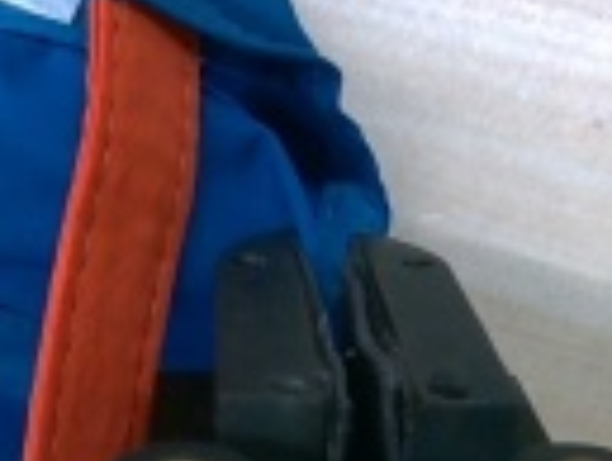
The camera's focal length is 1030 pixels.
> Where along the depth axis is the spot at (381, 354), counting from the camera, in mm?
Relative to the camera, the spot at (381, 354) sits at a depth of 87 millimeters.
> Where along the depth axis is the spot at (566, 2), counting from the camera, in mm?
Relative to the camera, the spot at (566, 2) sits at a depth of 135 millimeters.
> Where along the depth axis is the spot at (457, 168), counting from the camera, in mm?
Relative to the camera, the spot at (457, 168) sits at a depth of 133 millimeters.
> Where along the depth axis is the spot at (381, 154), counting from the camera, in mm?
Relative to the camera, the spot at (381, 154) sits at a depth of 128 millimeters.
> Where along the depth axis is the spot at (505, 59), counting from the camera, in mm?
Relative to the camera, the spot at (505, 59) sits at a depth of 135 millimeters.
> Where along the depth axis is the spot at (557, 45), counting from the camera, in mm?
Relative to the camera, the spot at (557, 45) sits at a depth of 134 millimeters.
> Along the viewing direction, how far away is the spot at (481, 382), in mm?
Looking through the camera, the spot at (481, 382) is about 80 millimeters away.
